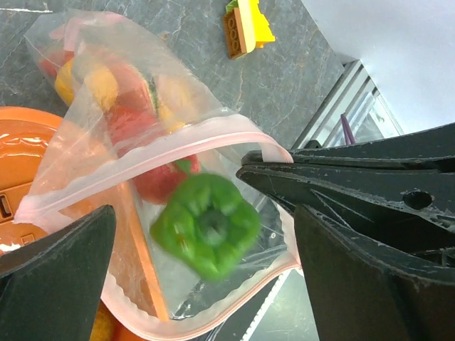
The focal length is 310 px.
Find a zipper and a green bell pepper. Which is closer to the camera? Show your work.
Zipper: pixel (186, 146), depth ≈ 12.8 cm
Green bell pepper: pixel (206, 224), depth ≈ 20.8 cm
Comparison: 12.8 < 20.8
Closer to the camera: zipper
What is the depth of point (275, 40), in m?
0.506
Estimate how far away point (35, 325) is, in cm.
7.9
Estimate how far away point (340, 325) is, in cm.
9.7
